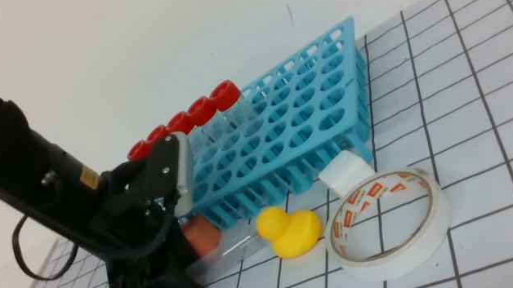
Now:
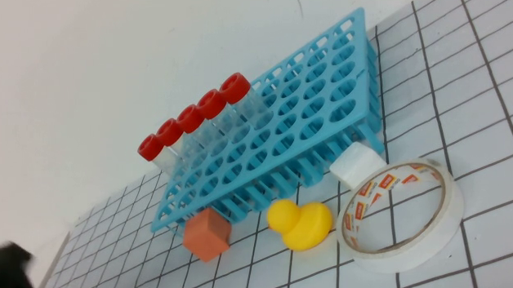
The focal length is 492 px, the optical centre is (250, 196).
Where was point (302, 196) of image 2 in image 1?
[292, 203]
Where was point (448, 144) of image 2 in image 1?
[435, 153]
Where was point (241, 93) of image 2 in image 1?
[231, 100]
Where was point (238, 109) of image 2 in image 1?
[229, 116]
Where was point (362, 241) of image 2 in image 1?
[350, 249]
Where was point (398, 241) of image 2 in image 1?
[386, 249]
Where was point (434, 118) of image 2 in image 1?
[421, 127]
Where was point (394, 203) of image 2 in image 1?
[382, 211]
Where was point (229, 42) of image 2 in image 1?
[219, 48]
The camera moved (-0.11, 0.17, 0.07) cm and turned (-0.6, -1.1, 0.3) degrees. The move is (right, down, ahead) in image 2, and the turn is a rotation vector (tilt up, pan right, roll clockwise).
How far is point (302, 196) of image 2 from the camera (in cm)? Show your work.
Match in image 1: (292, 203)
Lens distortion: small
Corrected for the turn = (292, 203) rotated by (0.6, 1.1, -0.3) degrees = (302, 198)
Disparity in y = 198 - 196 = 2 px, too small to triangulate
Depth by eye ~ 42.8 cm
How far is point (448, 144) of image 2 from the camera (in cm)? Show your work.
Match in image 1: (435, 153)
Lens distortion: small
Corrected for the turn = (435, 153) rotated by (0.6, 1.1, -0.3) degrees = (446, 146)
Disparity in x = 446 - 448 = -2 px, too small to triangulate
Depth by eye ~ 35.5 cm
